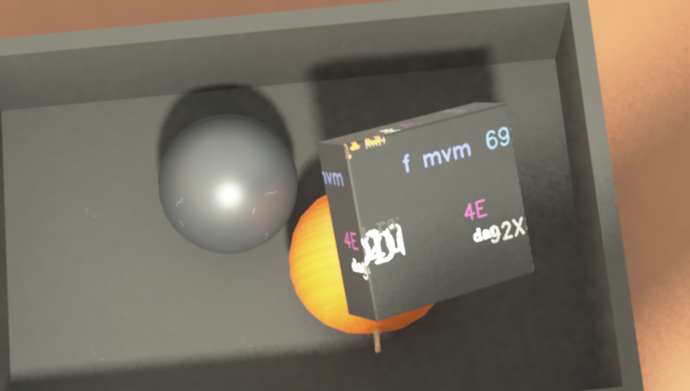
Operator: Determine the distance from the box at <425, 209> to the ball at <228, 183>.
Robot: 0.10 m.
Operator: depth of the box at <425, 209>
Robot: 0.74 m.
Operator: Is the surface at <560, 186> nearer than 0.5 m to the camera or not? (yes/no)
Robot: No.
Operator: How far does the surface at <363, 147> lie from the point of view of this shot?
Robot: 0.72 m.
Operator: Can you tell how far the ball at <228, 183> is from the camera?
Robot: 0.78 m.
